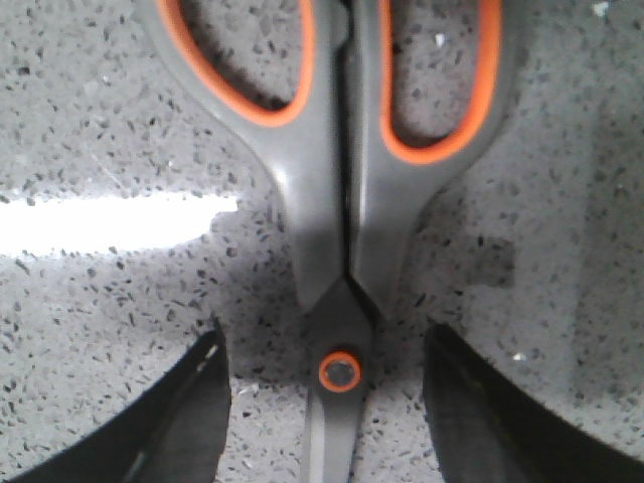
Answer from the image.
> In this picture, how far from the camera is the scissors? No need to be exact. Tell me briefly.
Depth: 113 mm.
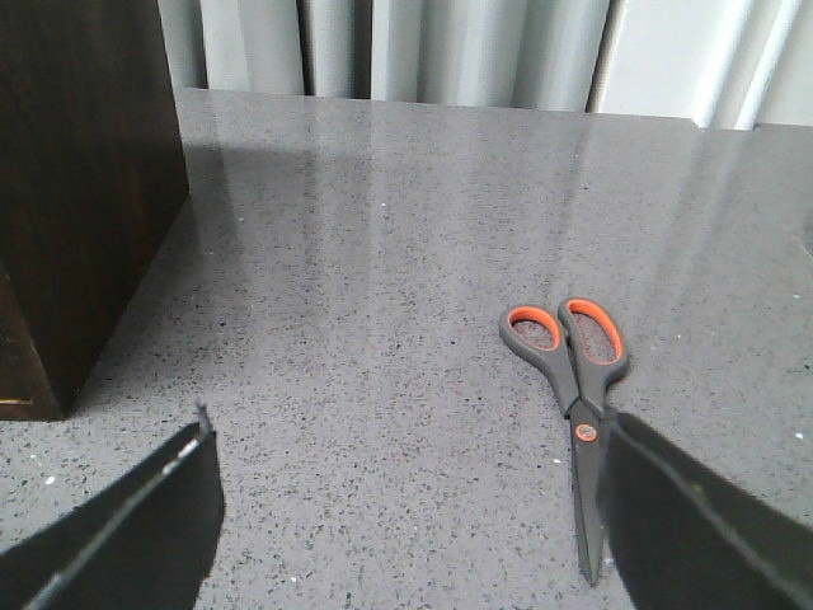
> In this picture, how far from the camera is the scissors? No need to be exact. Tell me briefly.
Depth: 365 mm.
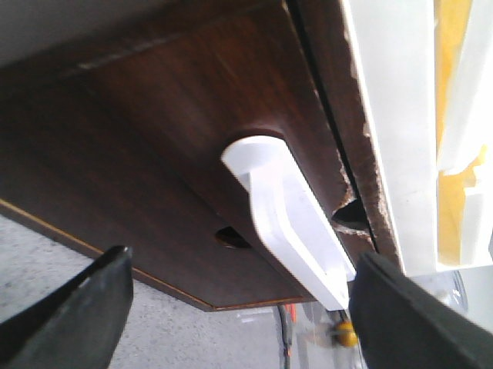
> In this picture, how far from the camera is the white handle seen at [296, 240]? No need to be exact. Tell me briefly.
Depth: 188 mm.
